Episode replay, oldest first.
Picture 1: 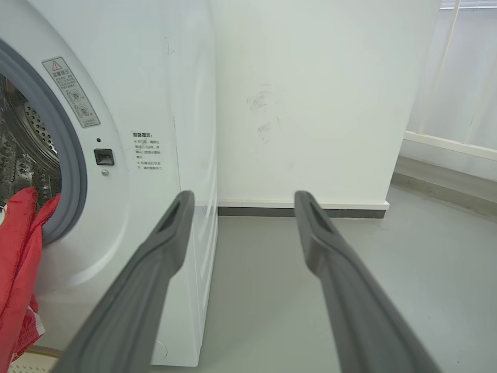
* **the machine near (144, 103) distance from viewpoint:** 28.1 cm.
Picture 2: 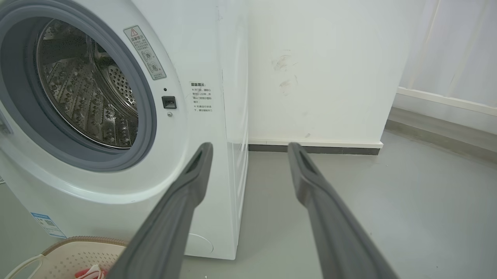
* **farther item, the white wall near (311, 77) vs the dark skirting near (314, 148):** The dark skirting.
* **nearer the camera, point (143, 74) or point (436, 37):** Point (143, 74).
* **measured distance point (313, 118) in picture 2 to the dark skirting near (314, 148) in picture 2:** 17.4 cm.
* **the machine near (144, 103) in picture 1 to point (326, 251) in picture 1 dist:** 26.7 cm.
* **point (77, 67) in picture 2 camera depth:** 60.8 cm.
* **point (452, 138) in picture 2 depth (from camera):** 106.3 cm.
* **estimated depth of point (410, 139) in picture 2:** 116.2 cm.
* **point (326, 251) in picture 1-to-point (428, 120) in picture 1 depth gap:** 129.7 cm.
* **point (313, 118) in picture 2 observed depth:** 94.6 cm.
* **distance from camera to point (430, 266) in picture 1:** 85.8 cm.
